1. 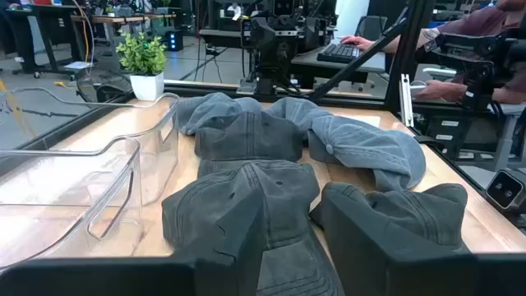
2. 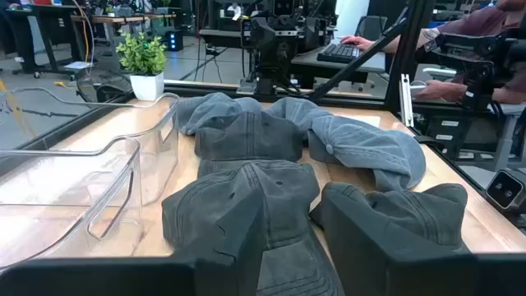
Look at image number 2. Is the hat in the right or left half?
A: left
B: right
B
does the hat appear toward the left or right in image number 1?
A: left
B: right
B
